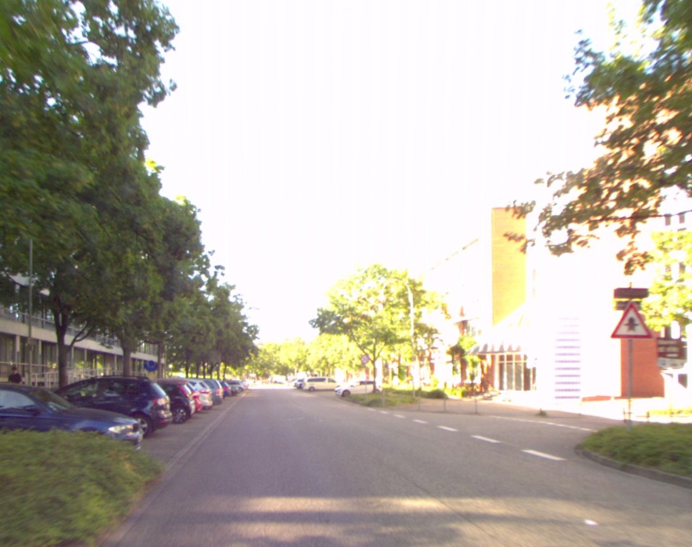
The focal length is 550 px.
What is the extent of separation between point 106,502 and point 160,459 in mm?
5337

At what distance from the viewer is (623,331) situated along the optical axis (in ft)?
36.9

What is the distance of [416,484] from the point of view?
8372 mm

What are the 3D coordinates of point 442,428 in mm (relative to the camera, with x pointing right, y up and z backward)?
(3225, -5279, -18797)

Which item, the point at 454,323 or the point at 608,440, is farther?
the point at 454,323

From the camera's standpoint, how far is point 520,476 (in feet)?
31.5

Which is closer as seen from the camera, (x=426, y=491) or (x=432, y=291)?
(x=426, y=491)

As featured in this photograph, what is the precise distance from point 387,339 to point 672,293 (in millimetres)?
16460

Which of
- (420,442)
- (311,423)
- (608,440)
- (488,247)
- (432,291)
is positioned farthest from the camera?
(432,291)

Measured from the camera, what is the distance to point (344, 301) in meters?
40.6

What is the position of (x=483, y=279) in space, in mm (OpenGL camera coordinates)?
(11014, -762, -48387)

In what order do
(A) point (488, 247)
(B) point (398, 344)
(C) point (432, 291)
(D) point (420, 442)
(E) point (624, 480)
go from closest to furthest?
(E) point (624, 480) < (D) point (420, 442) < (B) point (398, 344) < (A) point (488, 247) < (C) point (432, 291)

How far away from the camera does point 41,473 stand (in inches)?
221

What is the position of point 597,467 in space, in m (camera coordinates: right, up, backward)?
(4.76, -3.73, -10.86)

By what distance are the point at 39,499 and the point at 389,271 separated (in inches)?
1478

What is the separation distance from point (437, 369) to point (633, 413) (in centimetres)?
2791

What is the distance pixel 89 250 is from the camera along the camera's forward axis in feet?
48.6

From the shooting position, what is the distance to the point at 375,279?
134ft

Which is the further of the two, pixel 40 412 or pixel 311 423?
pixel 311 423

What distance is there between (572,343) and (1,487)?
33.4 meters

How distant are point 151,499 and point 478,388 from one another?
145 ft

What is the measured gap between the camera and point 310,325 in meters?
42.9

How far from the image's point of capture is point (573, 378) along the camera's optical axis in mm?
33535
